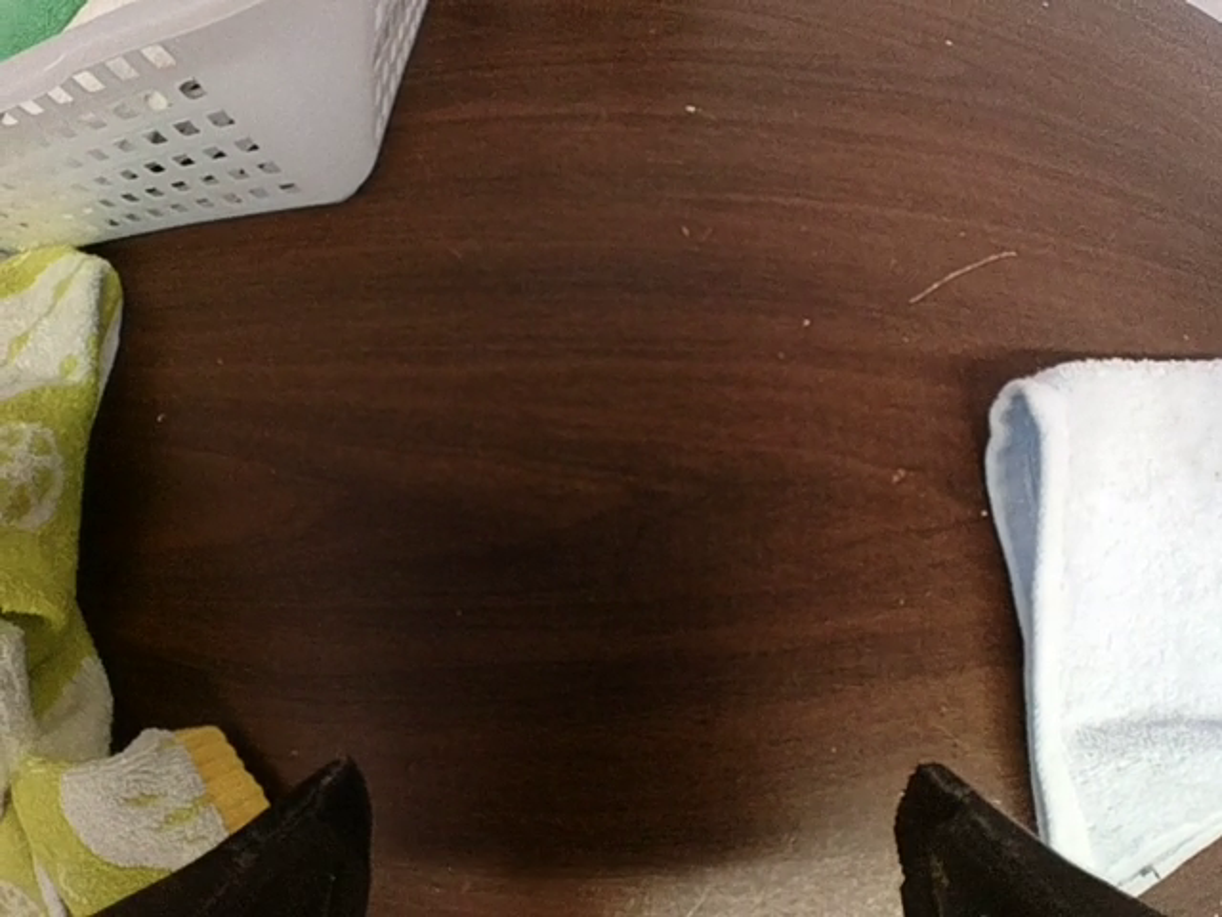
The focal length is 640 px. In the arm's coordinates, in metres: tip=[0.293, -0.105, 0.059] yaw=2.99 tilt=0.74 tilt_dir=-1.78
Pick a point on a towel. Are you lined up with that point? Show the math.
Towel: at (1104, 449)
Going straight down, the gripper lands at: (623, 769)
Gap right in the image ~ 0.147 m
Gap up in the image ~ 0.080 m
Image right, in the arm's axes = (cos(yaw), sin(yaw)) = (cos(2.99), sin(2.99)) = (-0.989, 0.151)
Image up, in the arm's axes = (-sin(yaw), cos(yaw)) = (-0.151, -0.989)
Move = gap right * image right + gap up * image up = 0.147 * (-0.989, 0.151) + 0.080 * (-0.151, -0.989) = (-0.157, -0.057) m
New position = tip + move = (0.293, -0.105) + (-0.157, -0.057) = (0.136, -0.162) m
Length of the move = sqrt((-0.157)**2 + (-0.057)**2) = 0.167 m
Lined up (within 0.02 m)? 0.167 >= 0.02, so no
